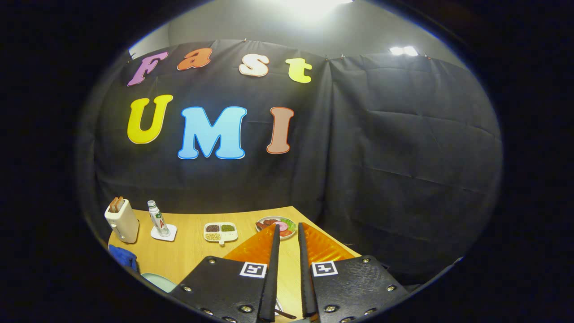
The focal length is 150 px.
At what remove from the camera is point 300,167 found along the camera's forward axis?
38.05 inches

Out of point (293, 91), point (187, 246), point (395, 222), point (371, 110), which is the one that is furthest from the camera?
point (293, 91)

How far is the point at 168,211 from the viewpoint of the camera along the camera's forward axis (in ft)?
2.038

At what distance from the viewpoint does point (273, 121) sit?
0.834 metres

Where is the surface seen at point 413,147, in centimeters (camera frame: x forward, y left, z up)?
(54.2, -62.4, 11.6)

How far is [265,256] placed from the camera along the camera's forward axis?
82 millimetres

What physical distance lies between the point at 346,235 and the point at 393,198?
42.3 centimetres

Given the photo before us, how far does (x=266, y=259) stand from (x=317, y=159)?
0.907 meters

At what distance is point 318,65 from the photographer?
0.879m

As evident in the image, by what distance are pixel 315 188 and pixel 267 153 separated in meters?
0.423

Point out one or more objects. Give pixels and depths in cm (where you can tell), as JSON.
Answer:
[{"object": "cream toaster", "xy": [122, 220]}, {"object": "wooden table", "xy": [189, 255], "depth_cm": 37.3}, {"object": "blue cloth", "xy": [123, 256]}, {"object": "small bottle", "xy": [156, 218]}, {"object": "dark handle", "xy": [283, 313]}, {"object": "pale plate", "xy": [158, 280]}]

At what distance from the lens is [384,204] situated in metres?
0.665

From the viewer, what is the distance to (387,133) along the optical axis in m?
0.649

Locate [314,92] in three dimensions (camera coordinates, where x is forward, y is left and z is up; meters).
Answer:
(0.910, -0.173, 0.614)

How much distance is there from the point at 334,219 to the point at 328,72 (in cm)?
125.6

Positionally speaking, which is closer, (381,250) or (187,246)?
(187,246)

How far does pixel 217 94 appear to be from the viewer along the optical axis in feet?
2.138
